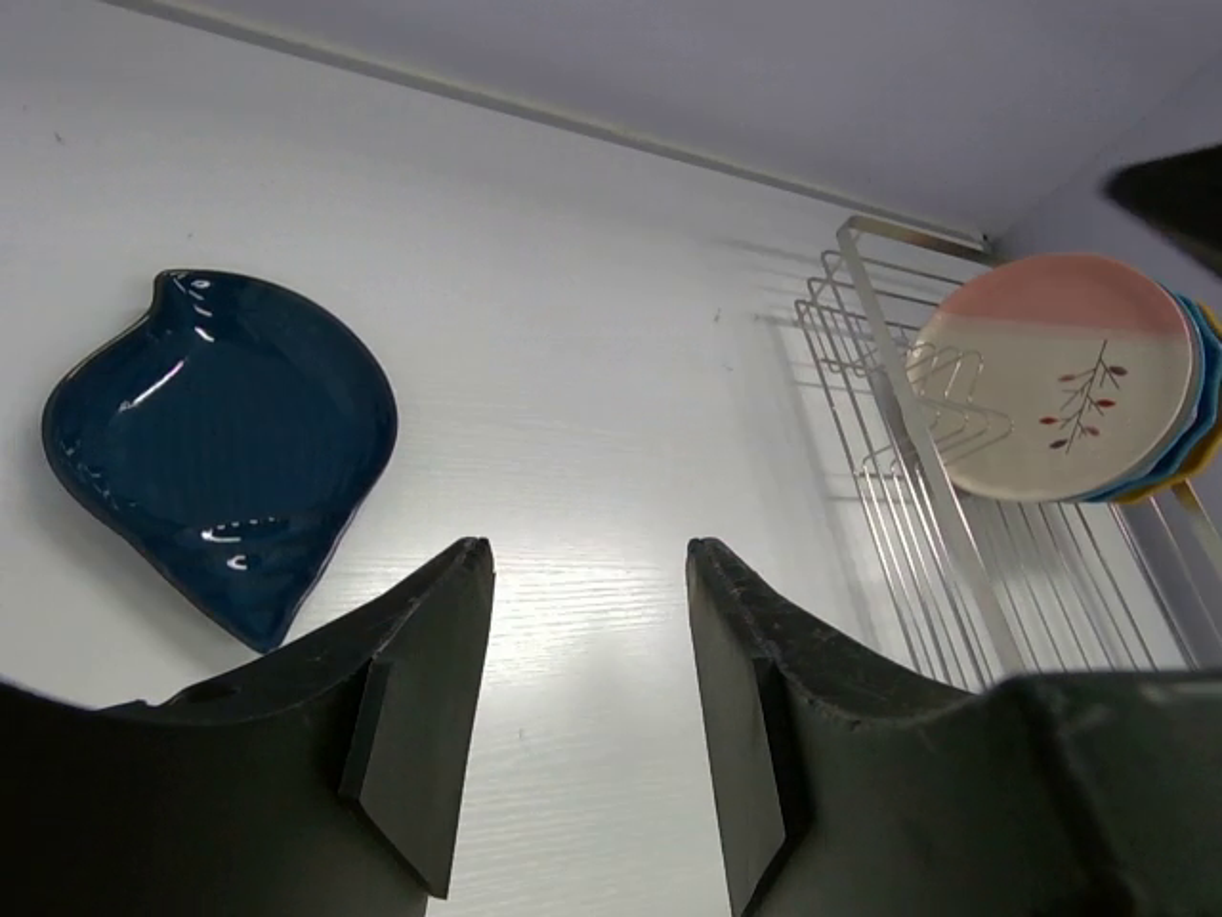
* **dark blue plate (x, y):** (222,444)
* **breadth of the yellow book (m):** Not in view
